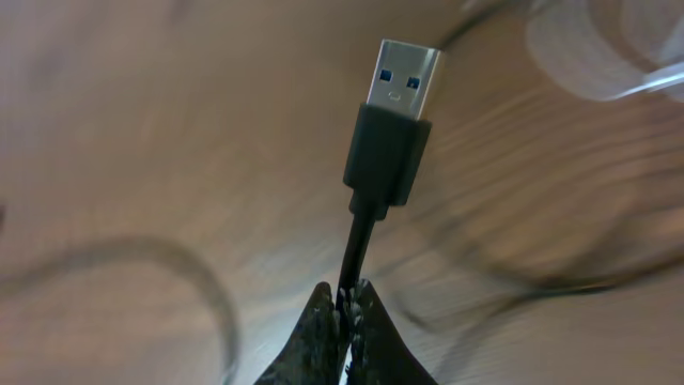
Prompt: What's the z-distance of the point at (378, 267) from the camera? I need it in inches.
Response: about 11 inches

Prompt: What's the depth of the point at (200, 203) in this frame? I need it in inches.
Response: about 11 inches

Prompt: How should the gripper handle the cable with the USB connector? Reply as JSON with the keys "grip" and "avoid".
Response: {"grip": "hold the cable gently but firmly, close behind the connector", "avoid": "bending the cable sharply or knocking the connector's end"}

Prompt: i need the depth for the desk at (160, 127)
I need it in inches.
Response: about 12 inches

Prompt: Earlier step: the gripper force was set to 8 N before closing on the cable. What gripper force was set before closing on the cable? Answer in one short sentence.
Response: The gripper force was set to 8 N.

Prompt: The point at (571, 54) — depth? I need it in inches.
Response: about 10 inches

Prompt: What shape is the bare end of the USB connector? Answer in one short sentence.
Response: It is a flat rectangle.

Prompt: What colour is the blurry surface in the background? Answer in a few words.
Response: Brown

